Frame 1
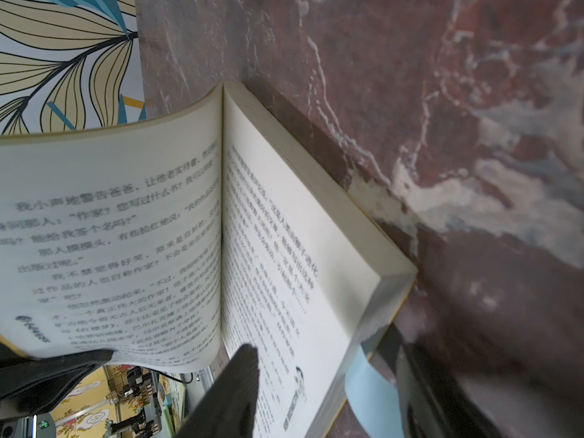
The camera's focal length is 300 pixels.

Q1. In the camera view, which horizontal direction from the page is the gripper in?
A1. right

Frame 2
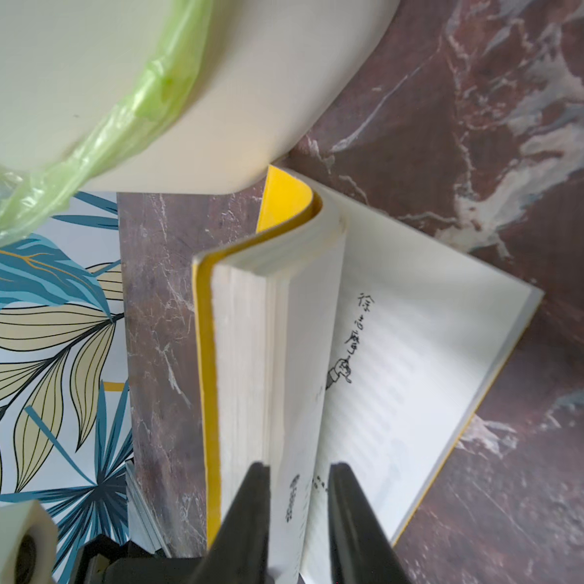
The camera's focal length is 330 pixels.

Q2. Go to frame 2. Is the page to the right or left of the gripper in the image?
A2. right

